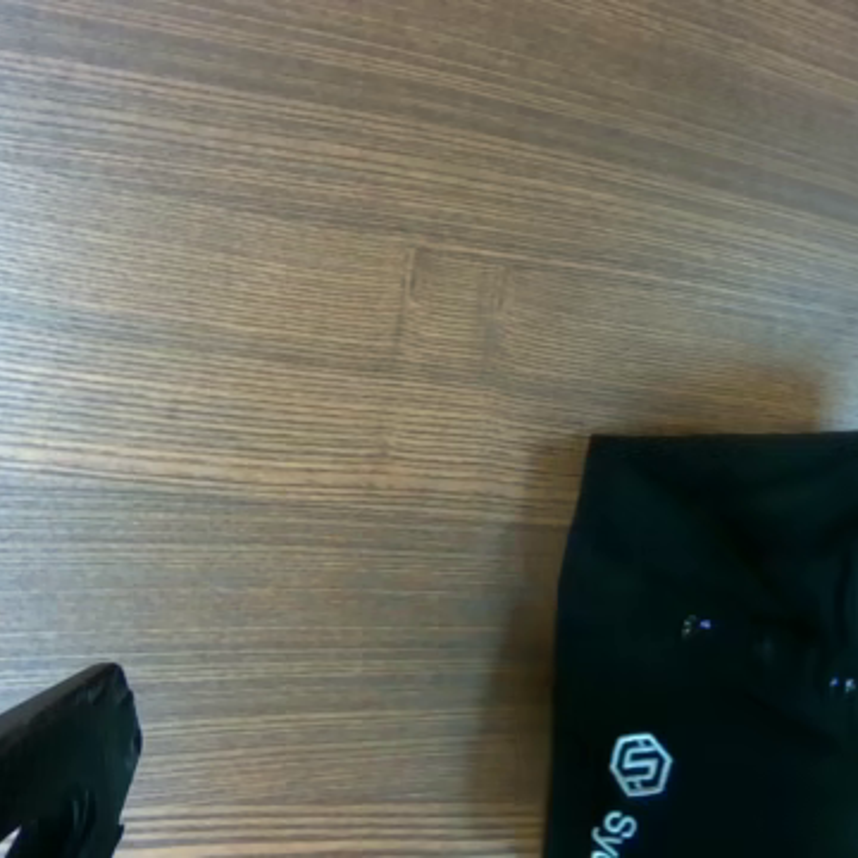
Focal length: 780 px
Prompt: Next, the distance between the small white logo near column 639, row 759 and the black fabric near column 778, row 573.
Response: 3.8in

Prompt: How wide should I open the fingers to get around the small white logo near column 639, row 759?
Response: 1.0in

